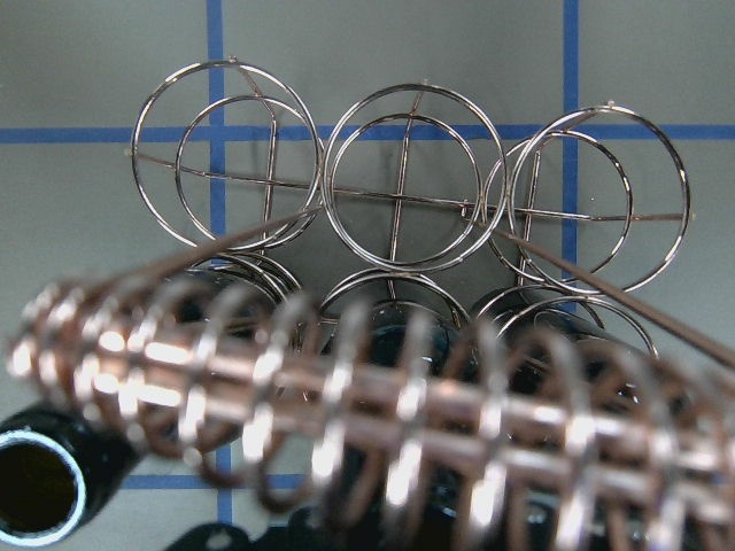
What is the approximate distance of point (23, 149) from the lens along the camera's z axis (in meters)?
0.352

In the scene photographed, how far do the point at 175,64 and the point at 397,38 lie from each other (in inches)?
5.82

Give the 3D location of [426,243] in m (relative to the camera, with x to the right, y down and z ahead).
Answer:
(0.035, -0.019, 0.358)

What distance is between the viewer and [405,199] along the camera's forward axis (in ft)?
1.159

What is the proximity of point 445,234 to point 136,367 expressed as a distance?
0.268m

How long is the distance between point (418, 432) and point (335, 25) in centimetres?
31.3

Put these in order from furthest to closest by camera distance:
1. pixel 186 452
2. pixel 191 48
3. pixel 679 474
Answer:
pixel 191 48 → pixel 186 452 → pixel 679 474

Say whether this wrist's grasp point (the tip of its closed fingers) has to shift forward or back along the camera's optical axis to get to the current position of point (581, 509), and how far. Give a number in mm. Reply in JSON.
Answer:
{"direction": "back", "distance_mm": 54}

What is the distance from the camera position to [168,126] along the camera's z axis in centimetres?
35.1

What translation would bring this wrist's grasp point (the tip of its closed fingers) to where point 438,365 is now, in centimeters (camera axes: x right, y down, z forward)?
(1.3, -2.6, 3.5)

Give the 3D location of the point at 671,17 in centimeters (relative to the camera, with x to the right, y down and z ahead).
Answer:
(19.7, -16.9, 34.9)

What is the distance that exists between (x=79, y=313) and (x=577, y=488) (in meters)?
0.113

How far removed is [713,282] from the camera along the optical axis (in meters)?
0.360

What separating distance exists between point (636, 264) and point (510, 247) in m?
0.087

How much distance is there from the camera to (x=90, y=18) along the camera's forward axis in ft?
1.139

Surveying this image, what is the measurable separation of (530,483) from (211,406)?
0.222ft

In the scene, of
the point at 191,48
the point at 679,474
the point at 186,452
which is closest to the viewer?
the point at 679,474

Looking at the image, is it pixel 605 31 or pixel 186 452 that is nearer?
pixel 186 452

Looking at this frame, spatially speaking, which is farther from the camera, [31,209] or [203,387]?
[31,209]

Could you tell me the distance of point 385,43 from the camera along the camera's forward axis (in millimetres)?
349

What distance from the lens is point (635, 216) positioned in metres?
0.308

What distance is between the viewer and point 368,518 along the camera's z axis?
0.123 m

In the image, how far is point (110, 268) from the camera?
0.357m

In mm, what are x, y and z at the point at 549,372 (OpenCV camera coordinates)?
(60, 34, 181)

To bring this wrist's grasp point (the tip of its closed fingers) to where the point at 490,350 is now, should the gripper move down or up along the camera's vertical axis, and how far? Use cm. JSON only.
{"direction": "up", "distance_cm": 3.8}

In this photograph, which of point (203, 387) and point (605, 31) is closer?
point (203, 387)

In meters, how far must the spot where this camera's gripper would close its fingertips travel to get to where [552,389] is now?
0.049
